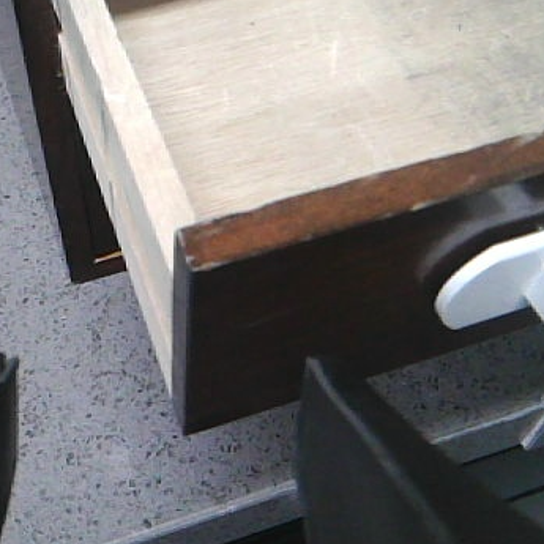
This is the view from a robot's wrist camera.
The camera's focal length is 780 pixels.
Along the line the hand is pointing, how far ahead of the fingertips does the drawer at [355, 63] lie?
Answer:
17.4 cm.
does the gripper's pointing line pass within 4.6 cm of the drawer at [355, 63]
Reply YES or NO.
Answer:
NO.
